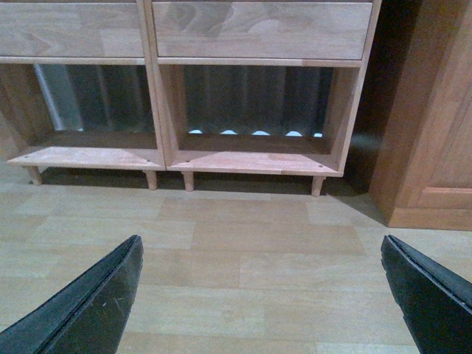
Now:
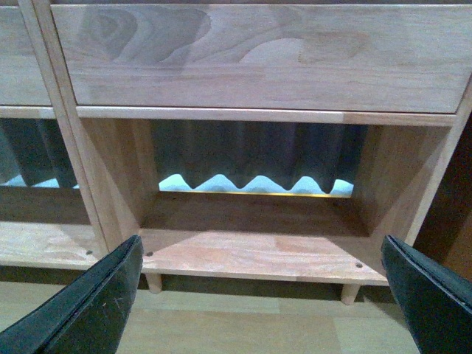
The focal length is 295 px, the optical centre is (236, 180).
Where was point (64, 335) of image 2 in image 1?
on the gripper
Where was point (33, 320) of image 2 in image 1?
on the gripper
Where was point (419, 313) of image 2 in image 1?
on the gripper
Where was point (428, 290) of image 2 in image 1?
on the gripper
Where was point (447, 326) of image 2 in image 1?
on the gripper
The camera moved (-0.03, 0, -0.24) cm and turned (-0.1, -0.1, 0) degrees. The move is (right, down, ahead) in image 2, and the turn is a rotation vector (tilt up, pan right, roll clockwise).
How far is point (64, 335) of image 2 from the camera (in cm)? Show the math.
Same point in image 1: it moves with the camera, so can't triangulate
Estimated depth: about 6.2 cm
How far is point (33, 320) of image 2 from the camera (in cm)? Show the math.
Same point in image 1: it moves with the camera, so can't triangulate
Estimated depth: about 6.3 cm
